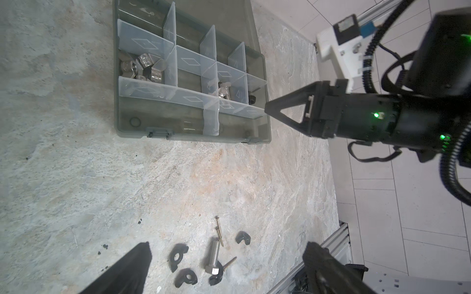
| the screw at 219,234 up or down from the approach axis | down |
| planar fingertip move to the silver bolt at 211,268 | 26mm to the left, 222mm down |
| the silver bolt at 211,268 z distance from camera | 305mm |
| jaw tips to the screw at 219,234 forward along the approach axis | 167mm |
